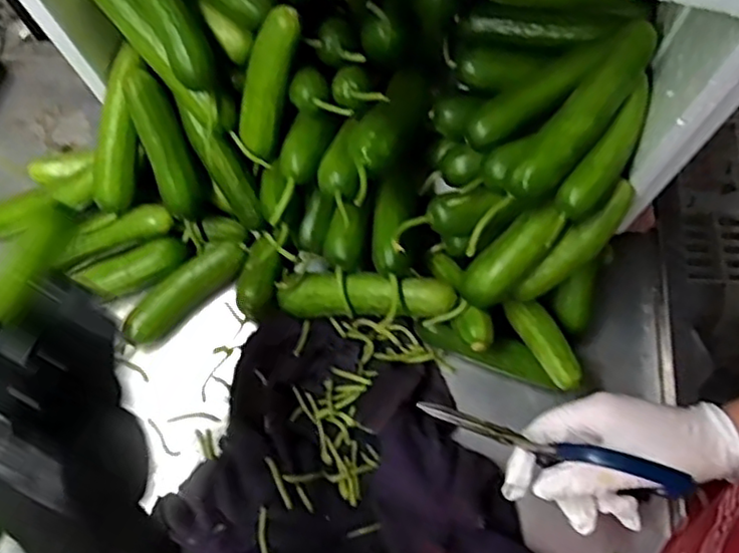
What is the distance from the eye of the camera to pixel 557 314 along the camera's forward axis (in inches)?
20.38

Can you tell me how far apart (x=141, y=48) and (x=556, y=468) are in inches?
15.85

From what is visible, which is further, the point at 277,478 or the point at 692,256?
the point at 692,256

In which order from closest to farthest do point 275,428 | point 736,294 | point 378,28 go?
point 378,28
point 275,428
point 736,294

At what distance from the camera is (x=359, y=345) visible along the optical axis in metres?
0.52

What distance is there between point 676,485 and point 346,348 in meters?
0.25

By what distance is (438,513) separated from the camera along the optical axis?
1.513 ft

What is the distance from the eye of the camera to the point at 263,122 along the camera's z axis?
49.6 cm

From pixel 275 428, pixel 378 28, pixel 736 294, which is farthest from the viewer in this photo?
pixel 736 294

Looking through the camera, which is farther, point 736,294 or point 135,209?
point 736,294

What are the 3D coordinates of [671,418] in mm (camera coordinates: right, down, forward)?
(186, 87, 408)

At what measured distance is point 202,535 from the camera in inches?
18.80

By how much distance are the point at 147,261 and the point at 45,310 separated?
206 millimetres

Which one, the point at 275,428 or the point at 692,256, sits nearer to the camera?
the point at 275,428

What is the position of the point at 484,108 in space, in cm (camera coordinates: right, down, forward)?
(8.5, -12.4, 49.6)

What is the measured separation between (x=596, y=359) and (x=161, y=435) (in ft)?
1.16

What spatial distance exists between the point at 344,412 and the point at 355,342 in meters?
0.06

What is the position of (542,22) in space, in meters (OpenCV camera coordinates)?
(0.122, -0.179, 0.476)

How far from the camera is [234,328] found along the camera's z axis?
0.56 meters

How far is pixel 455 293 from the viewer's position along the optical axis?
48.9cm

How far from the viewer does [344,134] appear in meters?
0.47

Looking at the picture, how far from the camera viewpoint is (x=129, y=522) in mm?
303

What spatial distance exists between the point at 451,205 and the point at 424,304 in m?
0.07
